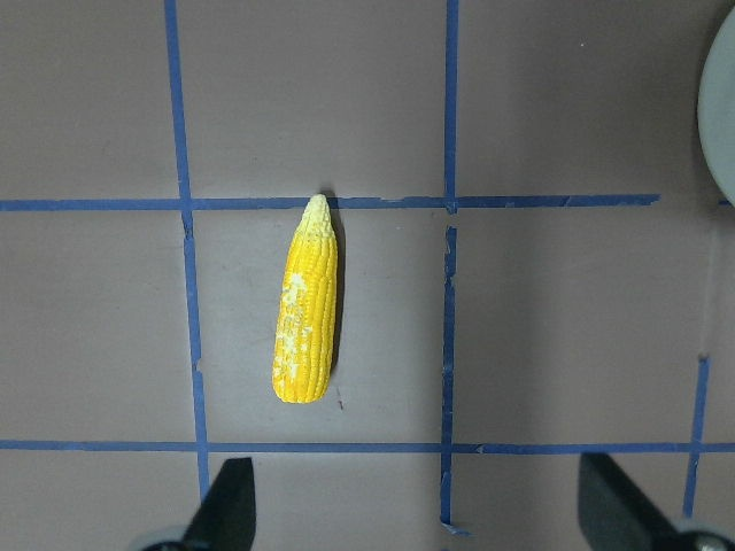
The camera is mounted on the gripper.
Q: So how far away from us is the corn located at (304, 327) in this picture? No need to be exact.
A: I'd estimate 46 centimetres.
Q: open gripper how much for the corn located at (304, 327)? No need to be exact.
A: 5 centimetres
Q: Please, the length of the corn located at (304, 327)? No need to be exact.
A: Best guess, 19 centimetres.
